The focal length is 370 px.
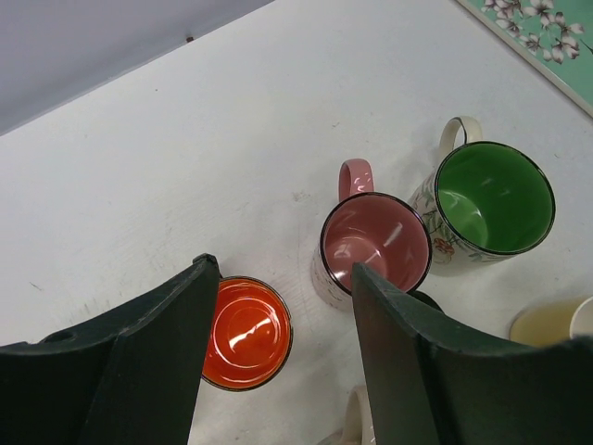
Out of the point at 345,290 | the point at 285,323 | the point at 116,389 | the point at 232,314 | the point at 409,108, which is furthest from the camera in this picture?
the point at 409,108

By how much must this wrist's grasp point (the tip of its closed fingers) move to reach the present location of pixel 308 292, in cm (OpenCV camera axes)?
(1.9, 5.2, 23.3)

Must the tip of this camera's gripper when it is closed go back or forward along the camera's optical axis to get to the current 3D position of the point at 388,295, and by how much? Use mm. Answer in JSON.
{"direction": "back", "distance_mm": 46}

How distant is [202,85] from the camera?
452 millimetres

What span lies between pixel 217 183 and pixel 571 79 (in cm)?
46.7

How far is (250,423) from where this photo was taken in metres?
0.346

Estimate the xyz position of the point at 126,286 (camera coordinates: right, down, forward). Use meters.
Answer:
(-0.176, 0.062, 0.380)

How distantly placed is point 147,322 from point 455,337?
0.222ft

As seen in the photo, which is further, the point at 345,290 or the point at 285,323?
the point at 285,323

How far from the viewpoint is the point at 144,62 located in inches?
18.32

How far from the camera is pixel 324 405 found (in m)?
0.352

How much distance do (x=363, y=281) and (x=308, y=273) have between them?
0.269 metres

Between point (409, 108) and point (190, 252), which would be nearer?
point (190, 252)

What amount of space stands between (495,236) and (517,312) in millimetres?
85

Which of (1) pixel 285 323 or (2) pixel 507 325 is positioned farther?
(2) pixel 507 325

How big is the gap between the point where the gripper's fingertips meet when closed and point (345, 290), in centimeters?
12.9

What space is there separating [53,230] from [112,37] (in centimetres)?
23.9

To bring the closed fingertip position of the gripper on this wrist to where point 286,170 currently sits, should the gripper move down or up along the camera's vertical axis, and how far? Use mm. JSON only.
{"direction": "up", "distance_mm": 82}

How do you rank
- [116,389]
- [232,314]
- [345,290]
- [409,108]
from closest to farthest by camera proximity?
[116,389], [345,290], [232,314], [409,108]

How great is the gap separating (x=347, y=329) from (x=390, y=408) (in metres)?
0.293

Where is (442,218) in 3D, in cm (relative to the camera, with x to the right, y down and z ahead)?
(12.0, -0.7, 29.6)

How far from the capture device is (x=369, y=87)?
1.496 ft

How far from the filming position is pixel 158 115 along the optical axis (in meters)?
0.438

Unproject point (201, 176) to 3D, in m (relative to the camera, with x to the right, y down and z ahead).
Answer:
(-0.106, -0.057, 0.417)

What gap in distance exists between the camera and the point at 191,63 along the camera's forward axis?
1.512 feet

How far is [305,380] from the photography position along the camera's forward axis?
0.358 m

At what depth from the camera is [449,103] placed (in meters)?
0.452
